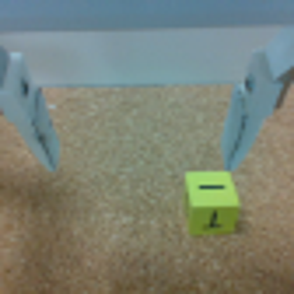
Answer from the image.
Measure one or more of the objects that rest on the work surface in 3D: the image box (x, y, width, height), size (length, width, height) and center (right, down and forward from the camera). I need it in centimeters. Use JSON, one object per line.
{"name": "yellow-green cube", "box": [186, 172, 56, 62], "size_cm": [3.6, 3.3, 3.5], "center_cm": [4.7, 4.3, 27.9]}

